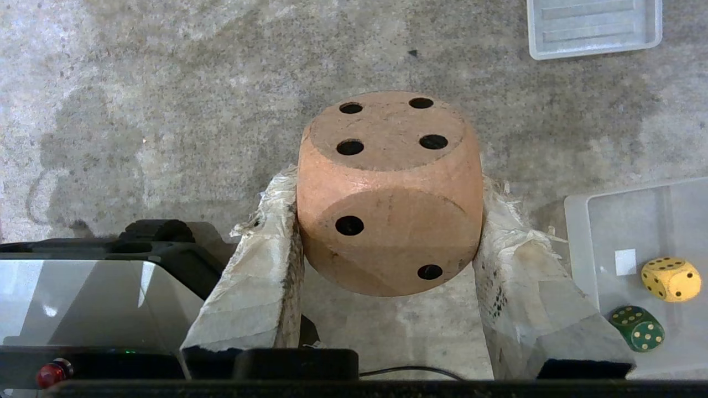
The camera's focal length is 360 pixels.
Input: Estimate depth: the surface at x=174, y=297. (Unit: inches)
Output: about 13.9 inches
Input: For this image, determine the depth of the yellow die seen at x=670, y=279. (Unit: inches)
Output: about 20.3 inches
Input: I'm wondering how far the yellow die seen at x=670, y=279 is from the dark green die seen at x=636, y=329. (Unit: inches)
Output: about 3.5 inches
Input: In the actual world, the surface at x=569, y=243 is how far from the surface at x=242, y=116 (inches)?
Output: about 22.1 inches
